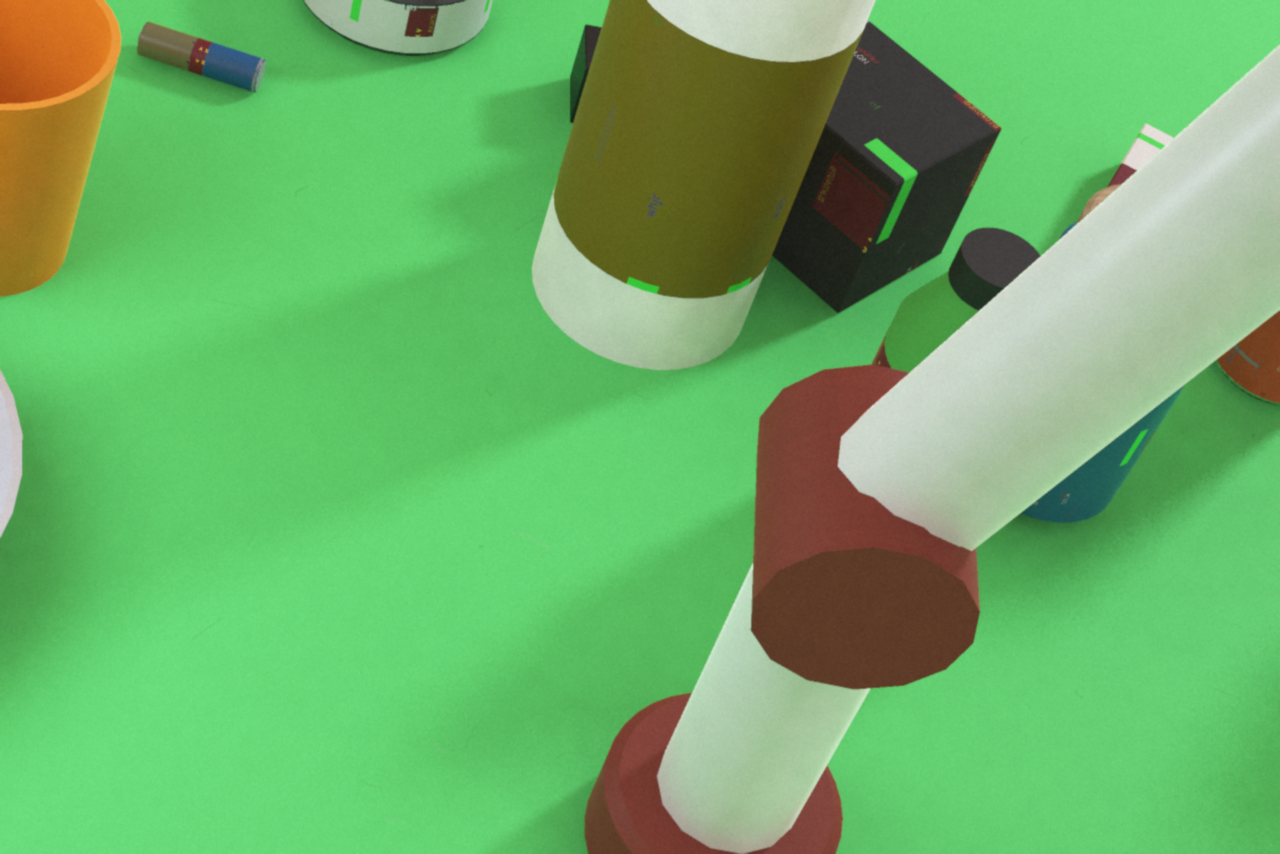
depth diff the battery seen at <201, 56> - point <921, 607> (mm): 323
camera range to point <447, 35> (mm): 926
3D distance between the battery seen at <201, 56> and point <447, 35> (mm): 107
lens-to-point <709, 430> distance (mm): 829
point <719, 115> ↔ point <598, 548> distance (mm): 159
point <719, 115> z-depth (mm): 749
point <598, 548> depth (mm): 777
straight-line distance point <709, 430> to point <864, 54> (mm): 177
